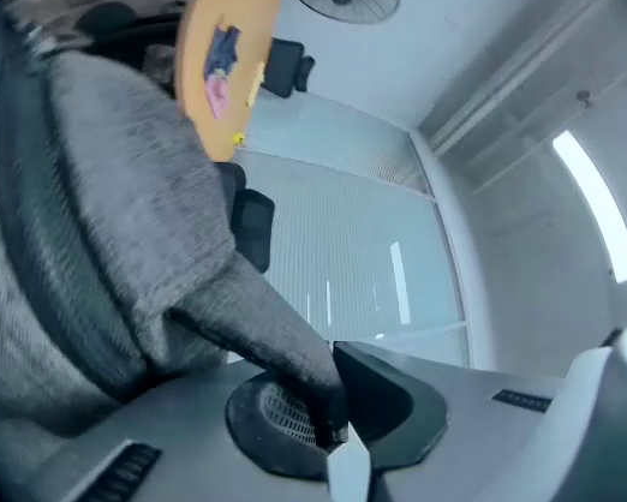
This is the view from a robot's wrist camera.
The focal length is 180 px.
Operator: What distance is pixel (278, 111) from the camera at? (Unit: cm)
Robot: 123.2 cm
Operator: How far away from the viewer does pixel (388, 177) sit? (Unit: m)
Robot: 1.322 m
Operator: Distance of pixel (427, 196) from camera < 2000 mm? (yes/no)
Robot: Yes
